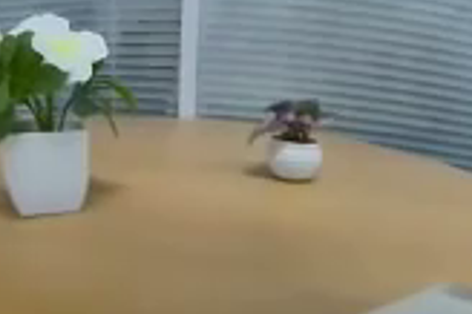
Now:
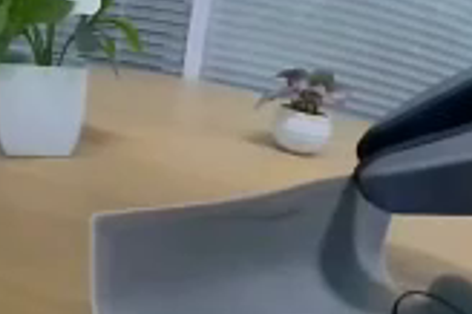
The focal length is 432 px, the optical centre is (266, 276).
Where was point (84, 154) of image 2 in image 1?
[94, 206]
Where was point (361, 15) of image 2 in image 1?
[342, 36]
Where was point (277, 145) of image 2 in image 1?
[273, 175]
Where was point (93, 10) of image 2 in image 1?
[86, 76]
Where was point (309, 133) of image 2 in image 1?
[301, 161]
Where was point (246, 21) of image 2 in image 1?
[232, 56]
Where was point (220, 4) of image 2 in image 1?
[206, 43]
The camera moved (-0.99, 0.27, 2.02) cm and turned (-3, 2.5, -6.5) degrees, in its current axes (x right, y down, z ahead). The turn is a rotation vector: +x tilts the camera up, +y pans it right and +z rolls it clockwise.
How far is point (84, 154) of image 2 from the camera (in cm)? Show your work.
Same point in image 1: (94, 206)
Lens distortion: too large to triangulate
Estimated depth ≈ 32.3 cm
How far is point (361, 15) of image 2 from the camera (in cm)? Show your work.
Same point in image 1: (342, 36)
Lens distortion: too large to triangulate
Estimated depth ≈ 74.7 cm
